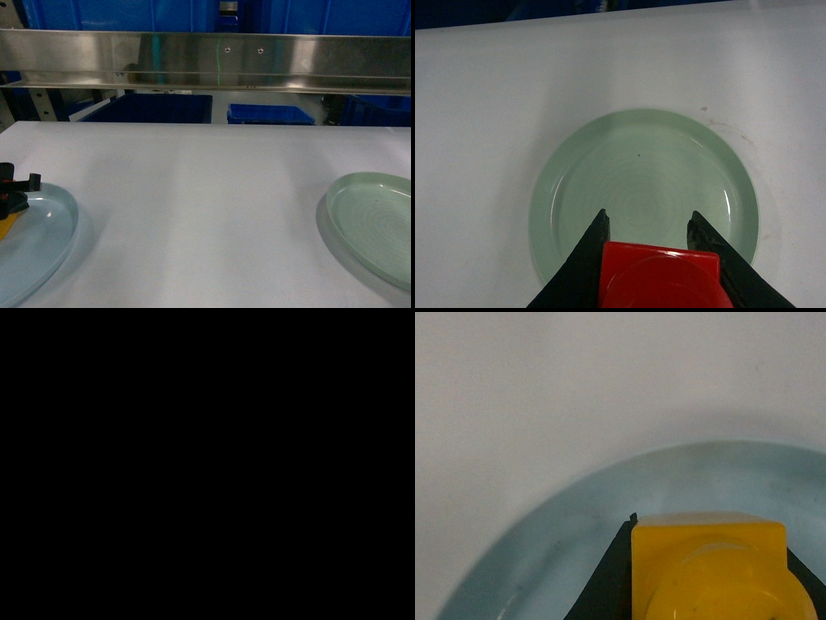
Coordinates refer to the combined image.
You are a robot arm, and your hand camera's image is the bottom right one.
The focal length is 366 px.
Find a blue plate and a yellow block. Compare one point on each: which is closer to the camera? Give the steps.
Blue plate: pixel (544, 537), depth ≈ 11.3 cm
Yellow block: pixel (710, 585), depth ≈ 6.0 cm
Depths: 6.0 < 11.3
Closer: yellow block
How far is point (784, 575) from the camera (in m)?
0.06
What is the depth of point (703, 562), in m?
0.06
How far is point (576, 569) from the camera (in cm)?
11.4
